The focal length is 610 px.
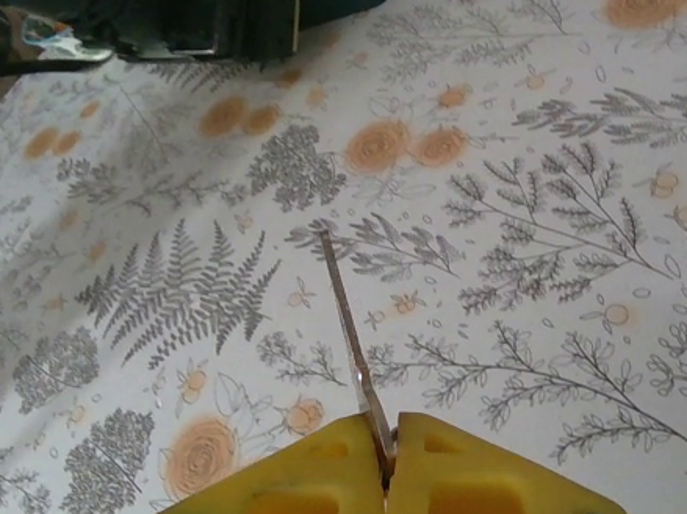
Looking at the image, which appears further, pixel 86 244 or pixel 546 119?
pixel 86 244

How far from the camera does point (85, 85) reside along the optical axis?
0.591m

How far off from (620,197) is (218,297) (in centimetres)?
22.1

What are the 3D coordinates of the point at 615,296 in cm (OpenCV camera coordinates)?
(11.4, 1.6, 25.1)

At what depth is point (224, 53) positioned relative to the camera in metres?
0.337

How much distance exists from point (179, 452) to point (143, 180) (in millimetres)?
221

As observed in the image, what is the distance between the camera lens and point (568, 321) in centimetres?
25.5

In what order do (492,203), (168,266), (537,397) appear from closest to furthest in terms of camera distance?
(537,397) → (492,203) → (168,266)

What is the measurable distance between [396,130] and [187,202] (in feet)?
0.504

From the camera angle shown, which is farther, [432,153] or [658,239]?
[432,153]

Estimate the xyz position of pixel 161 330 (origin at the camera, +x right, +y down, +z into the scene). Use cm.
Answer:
(-10.5, 4.2, 36.4)

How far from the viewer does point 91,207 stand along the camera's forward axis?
46.9 centimetres

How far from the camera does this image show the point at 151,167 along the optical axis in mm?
462

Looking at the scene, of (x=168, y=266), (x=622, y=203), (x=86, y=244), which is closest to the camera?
(x=622, y=203)

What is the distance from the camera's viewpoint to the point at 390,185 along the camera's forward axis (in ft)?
1.122

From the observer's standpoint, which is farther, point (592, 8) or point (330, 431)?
point (592, 8)

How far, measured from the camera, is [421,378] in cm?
27.3

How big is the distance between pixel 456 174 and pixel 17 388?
301mm

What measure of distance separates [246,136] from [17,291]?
0.660 ft

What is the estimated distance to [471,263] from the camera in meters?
0.292

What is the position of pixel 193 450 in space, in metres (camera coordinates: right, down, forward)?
(-0.073, 0.095, 0.309)

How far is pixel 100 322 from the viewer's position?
1.287 ft

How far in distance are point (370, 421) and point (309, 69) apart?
0.384 m
